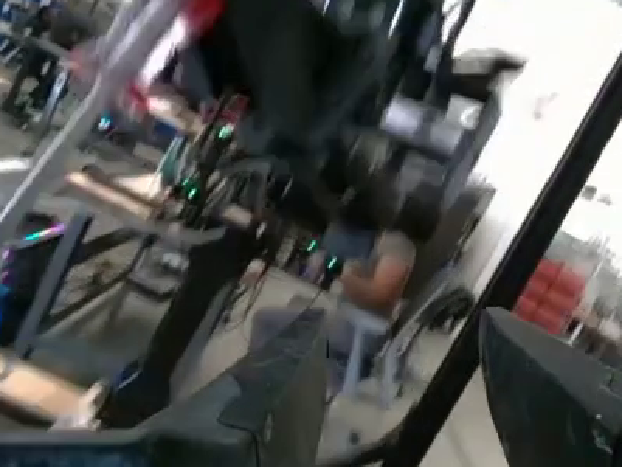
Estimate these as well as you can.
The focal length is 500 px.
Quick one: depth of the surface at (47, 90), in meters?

4.850 meters

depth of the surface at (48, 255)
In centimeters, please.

200.8 centimeters

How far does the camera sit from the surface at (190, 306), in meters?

0.645 meters

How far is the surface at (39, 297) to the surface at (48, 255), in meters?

0.167 meters

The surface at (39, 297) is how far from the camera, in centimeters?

193.6 centimeters

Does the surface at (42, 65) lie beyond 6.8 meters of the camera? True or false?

False

